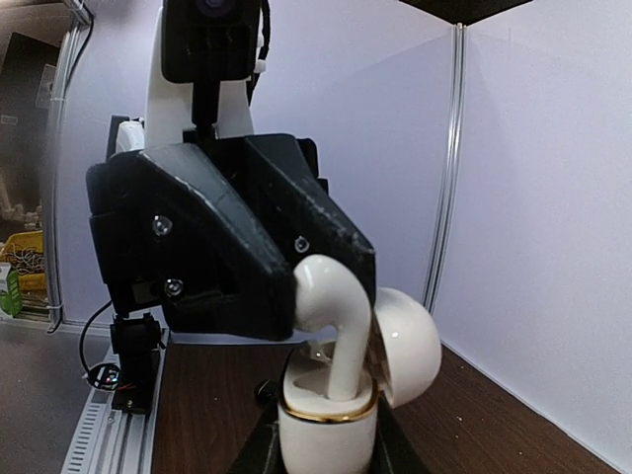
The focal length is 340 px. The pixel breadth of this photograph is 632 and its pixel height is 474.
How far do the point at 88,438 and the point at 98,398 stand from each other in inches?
4.01

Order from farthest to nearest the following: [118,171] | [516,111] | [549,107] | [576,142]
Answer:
[516,111]
[549,107]
[576,142]
[118,171]

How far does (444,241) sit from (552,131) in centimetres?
44.0

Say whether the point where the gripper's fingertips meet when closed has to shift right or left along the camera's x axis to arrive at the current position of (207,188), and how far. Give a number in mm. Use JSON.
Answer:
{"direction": "left", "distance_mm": 29}

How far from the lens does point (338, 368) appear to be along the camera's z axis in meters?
0.069

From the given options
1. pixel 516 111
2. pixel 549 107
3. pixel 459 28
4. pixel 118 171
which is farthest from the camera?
pixel 459 28

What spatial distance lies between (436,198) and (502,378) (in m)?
0.517

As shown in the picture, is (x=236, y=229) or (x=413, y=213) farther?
(x=413, y=213)

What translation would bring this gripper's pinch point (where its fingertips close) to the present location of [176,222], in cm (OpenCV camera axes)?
(-4.7, -5.8, 0.6)

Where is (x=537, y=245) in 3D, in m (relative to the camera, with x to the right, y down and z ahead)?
(0.474, 0.023, 0.626)

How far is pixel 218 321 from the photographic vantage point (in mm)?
87

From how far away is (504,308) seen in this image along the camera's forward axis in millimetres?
697

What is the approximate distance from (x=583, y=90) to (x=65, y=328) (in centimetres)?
126.2

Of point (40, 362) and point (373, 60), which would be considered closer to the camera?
point (40, 362)

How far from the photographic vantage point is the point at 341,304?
0.204 feet

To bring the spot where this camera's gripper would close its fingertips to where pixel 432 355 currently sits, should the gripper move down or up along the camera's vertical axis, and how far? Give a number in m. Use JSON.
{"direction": "up", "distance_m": 0.025}

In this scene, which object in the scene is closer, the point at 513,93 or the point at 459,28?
the point at 513,93

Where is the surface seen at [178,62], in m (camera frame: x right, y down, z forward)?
(-0.051, -0.062, 0.102)

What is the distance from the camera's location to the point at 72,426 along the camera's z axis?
1.169ft

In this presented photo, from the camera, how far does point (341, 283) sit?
0.062 metres

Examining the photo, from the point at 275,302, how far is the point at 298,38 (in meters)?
0.798

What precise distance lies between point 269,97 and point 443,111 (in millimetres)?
496

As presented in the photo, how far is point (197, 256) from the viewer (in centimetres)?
10.4

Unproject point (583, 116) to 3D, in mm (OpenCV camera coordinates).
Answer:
(536, -242, 507)

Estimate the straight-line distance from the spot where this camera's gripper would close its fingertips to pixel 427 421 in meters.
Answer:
0.550

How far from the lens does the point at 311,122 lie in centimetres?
75.2

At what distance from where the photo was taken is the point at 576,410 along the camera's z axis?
46.2cm
